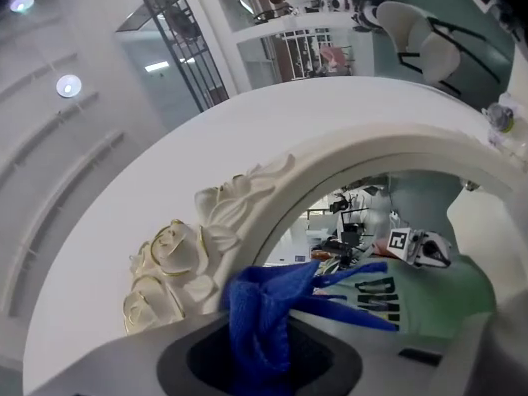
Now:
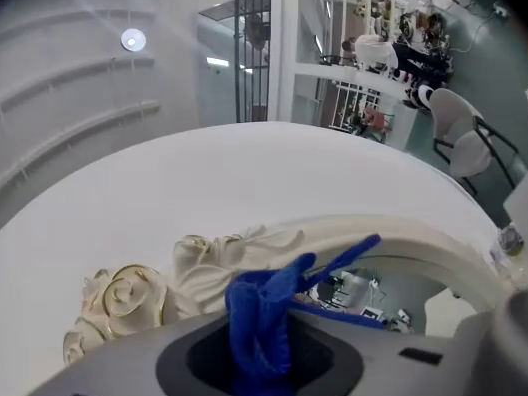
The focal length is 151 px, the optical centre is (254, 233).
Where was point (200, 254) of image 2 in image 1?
[217, 194]
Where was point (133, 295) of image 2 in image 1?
[175, 235]
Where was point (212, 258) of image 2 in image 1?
[227, 194]
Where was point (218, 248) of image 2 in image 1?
[229, 187]
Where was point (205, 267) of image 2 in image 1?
[224, 201]
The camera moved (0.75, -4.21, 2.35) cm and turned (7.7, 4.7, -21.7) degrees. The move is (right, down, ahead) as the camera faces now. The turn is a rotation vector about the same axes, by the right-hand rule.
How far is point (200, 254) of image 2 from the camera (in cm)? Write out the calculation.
Same point in image 1: (217, 194)
Lens distortion: small
Without the rotation = (217, 194) rotated by (-7.7, -4.7, 21.7) degrees = (218, 201)
Shift in y = 201 - 254 = -53 px
Pixels from centre = 201 - 233 = -32 px
Depth = (focal length · move down - pixels from centre · move ahead) / shift = (151 · (-4.21) - (-32) · 2.35) / (-53) = (-635.71 - (-75.2)) / (-53) = -560.51 / (-53) = 10.6 cm
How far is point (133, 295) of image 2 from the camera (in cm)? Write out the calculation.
Same point in image 1: (175, 235)
Lens distortion: too large to triangulate
Depth ≈ 6.9 cm
